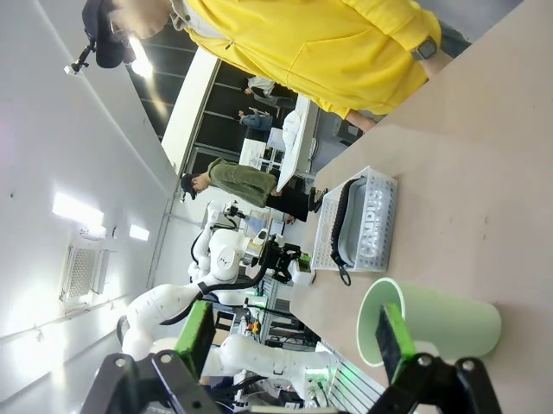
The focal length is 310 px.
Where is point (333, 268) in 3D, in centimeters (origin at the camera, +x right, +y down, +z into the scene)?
(14.1, 13.8, 77.2)

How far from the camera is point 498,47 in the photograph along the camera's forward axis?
1.120 feet

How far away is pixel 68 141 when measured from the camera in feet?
6.86

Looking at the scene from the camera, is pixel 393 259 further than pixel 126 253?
No

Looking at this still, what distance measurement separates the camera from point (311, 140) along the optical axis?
1.99m

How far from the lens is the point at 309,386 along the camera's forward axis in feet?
3.10

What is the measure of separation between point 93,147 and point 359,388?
2863mm

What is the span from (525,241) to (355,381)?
2.297 ft

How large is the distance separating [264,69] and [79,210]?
2.49 m

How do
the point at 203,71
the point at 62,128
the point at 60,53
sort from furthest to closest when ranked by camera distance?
the point at 203,71
the point at 62,128
the point at 60,53

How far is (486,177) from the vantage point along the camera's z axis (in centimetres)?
35.8

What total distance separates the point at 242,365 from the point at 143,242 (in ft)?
13.82

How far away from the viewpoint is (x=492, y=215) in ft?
1.10

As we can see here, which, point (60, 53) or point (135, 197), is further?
point (135, 197)

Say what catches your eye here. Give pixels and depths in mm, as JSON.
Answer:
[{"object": "green cup", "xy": [441, 324], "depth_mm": 253}]

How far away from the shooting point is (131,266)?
13.886 feet

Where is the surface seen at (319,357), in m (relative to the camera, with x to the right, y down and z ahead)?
(0.148, 0.504, 1.012)

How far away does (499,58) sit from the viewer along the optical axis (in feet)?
1.11
